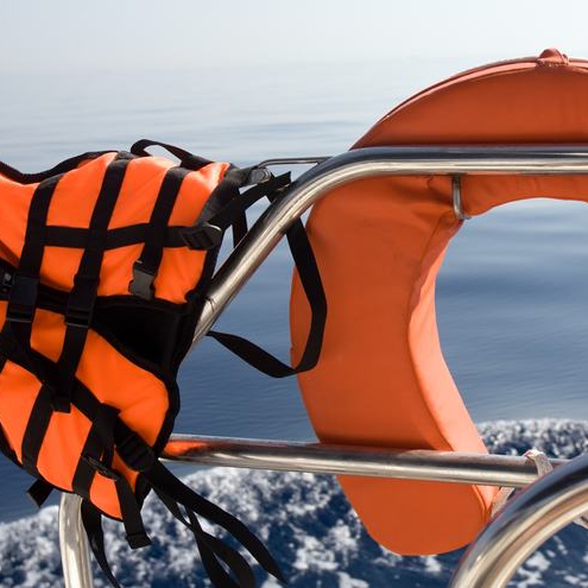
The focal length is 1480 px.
Query: What's the z-distance of the orange lifebuoy from the camera? A rough figure will do.
Result: I'd say 6 ft.
Query: What depth does the camera see the black webbing strap at <24, 326> at? A rough figure will do.
Result: Somewhere near 5 ft.
